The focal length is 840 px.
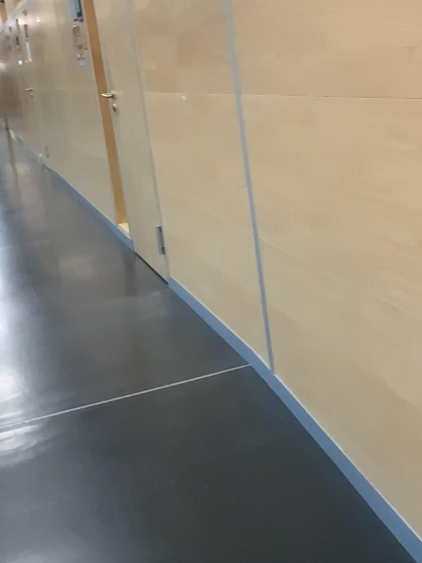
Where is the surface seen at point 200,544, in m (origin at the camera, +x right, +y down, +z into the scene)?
(-0.02, 0.70, 2.34)

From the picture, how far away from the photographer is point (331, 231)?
2280mm

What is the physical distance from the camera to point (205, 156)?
11.0 ft

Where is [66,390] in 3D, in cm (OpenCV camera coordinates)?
(-55, 41, 335)

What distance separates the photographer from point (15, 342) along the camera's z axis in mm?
3964

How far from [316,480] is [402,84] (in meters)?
1.28

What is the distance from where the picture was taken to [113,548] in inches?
93.2

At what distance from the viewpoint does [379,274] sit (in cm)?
205

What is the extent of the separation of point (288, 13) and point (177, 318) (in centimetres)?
207

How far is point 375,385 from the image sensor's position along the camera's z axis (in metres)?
2.21

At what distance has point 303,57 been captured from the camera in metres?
2.21

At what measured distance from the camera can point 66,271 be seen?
5069mm

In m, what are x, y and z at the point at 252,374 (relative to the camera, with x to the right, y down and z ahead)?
(0.16, 0.35, 3.27)

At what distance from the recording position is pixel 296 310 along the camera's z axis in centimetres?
268
